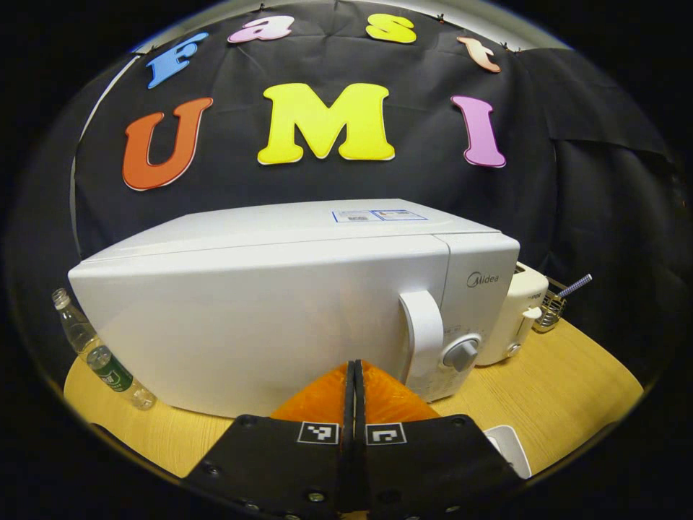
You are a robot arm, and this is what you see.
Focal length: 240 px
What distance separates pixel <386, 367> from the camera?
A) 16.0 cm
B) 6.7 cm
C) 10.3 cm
A
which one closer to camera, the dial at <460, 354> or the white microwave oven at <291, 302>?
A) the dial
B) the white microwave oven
B
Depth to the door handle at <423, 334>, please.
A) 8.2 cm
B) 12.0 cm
B
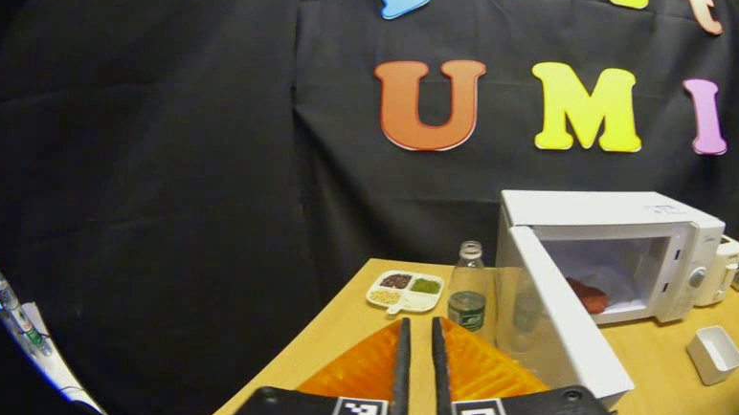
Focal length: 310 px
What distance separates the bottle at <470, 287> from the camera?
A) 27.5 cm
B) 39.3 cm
B
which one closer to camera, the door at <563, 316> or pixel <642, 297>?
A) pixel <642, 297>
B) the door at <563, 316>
B
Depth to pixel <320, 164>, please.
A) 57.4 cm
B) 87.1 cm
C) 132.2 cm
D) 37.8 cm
B
